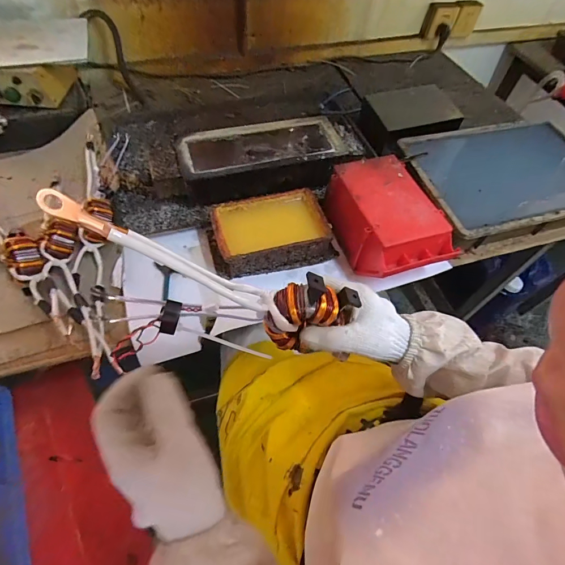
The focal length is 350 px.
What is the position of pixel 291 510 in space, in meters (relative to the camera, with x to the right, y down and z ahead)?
(0.010, 0.252, 0.384)

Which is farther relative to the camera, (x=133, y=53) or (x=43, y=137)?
(x=133, y=53)

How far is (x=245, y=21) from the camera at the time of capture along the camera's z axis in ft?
3.250

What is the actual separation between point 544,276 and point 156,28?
148.7 centimetres

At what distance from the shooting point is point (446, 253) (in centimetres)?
59.6

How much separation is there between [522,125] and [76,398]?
1144 mm

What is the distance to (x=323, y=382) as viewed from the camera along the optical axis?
20.60 inches

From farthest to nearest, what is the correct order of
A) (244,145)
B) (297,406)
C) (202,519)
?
(244,145)
(297,406)
(202,519)

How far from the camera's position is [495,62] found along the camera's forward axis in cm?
134.6

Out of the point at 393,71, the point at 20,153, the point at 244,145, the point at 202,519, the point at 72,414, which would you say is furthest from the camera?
the point at 393,71

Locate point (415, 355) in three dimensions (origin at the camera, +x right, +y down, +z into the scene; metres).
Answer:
(0.136, 0.074, 0.355)

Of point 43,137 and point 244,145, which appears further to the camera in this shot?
point 43,137

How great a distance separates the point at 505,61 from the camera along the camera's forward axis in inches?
53.25

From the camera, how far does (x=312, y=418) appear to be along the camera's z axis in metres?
0.489

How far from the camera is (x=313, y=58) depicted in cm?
112.5

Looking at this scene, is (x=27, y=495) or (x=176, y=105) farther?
(x=176, y=105)

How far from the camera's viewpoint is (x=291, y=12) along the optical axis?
102.2 cm

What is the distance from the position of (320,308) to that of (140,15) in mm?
997

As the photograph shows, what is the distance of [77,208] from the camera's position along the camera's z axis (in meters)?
0.236

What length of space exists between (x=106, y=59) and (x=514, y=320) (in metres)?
1.810

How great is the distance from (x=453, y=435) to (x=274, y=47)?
3.883 feet

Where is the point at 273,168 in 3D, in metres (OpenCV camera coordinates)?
(-0.019, -0.230, 0.701)

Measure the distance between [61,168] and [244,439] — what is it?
710 mm
